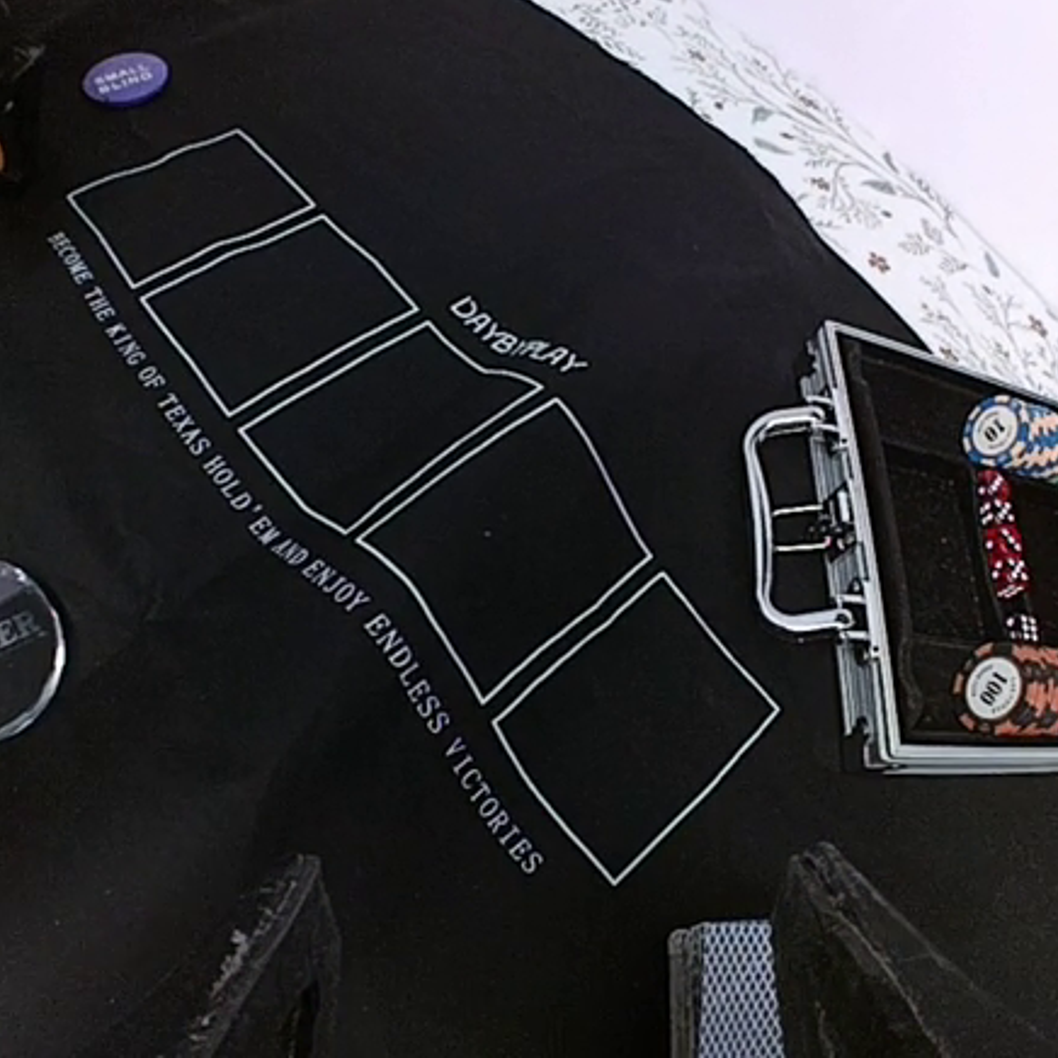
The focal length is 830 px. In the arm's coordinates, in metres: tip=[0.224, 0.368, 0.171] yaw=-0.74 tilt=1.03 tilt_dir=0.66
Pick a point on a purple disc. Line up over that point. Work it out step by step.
Purple disc: at (134, 76)
Where the gripper would land: (410, 921)
Offset right in the image ≈ -0.183 m
Offset up in the image ≈ 0.372 m
Image right, in the arm's axes = (cos(yaw), sin(yaw)) = (cos(-0.74), sin(-0.74)) = (0.738, -0.674)
Image up, in the arm's axes = (-sin(yaw), cos(yaw)) = (0.674, 0.738)
Move = offset right × image right + offset up × image up = -0.183 × (0.738, -0.674) + 0.372 × (0.674, 0.738) = (0.116, 0.398) m
Goal = tip + move = (0.224, 0.368) + (0.116, 0.398) = (0.340, 0.766) m
Distance to move = √(0.116² + 0.398²) = 0.415 m
Already lined up (within 0.02 m)? 0.415 ≥ 0.02, so no
